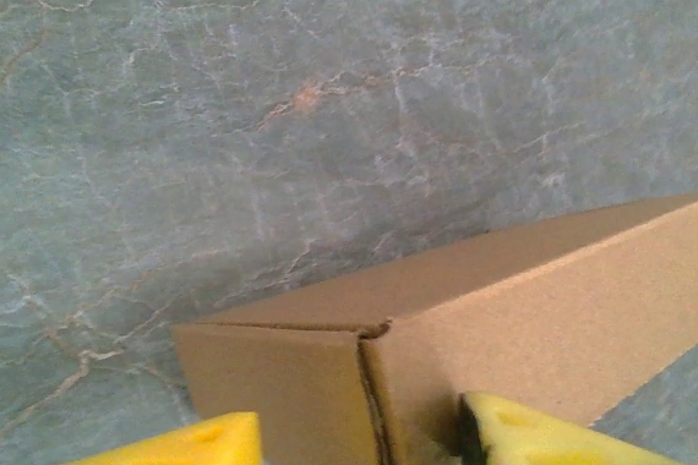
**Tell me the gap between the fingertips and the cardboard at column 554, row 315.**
From the end effector fingertips to the cardboard it is 57mm.

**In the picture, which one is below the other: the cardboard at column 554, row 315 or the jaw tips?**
The jaw tips appear below the cardboard at column 554, row 315 in the picture.

